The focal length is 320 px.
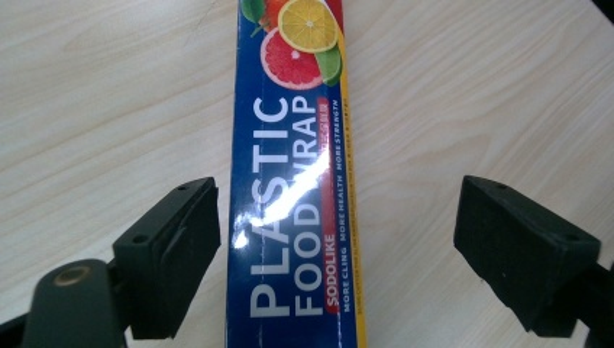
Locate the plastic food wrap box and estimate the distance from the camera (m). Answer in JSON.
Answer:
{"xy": [293, 180], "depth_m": 0.122}

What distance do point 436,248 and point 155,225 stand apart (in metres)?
0.161

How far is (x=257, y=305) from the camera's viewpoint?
0.108 metres

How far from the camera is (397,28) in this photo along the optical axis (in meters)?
0.223

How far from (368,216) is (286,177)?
77 millimetres

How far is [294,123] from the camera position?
12.8 centimetres

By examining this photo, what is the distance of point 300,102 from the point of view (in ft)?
0.432

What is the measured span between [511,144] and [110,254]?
0.826ft

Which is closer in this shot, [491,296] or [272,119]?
[272,119]

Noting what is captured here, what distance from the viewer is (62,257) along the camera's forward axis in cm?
14.7

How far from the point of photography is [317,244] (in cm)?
11.6

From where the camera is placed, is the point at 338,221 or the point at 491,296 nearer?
the point at 338,221

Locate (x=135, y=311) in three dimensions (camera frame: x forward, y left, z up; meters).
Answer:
(0.067, 0.037, -0.029)

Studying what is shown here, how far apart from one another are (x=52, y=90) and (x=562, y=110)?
1.091 feet

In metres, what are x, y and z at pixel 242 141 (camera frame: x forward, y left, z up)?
(0.124, 0.025, 0.013)

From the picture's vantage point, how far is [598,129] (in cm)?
23.4

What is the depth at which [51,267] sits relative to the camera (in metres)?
0.145

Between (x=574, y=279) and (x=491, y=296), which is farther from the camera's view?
(x=491, y=296)
